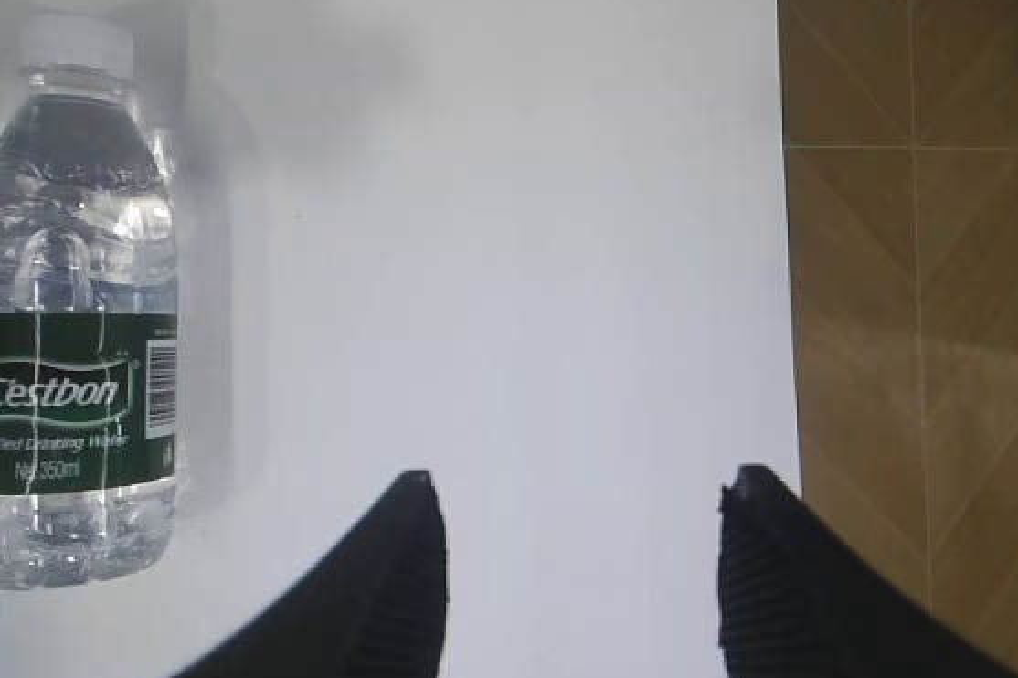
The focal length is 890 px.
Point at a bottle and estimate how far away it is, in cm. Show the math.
Position in the image: (86, 222)
Opposite edges: (88, 19), (88, 580)
Size in the image = 580 - 19 = 561 px
Real size: about 17.6 cm
Depth = focal length * real size / size in the image = 890 * 17.6 / 561 = 27.9 cm
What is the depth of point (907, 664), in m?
0.074
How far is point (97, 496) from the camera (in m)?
0.274
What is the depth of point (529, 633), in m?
0.376
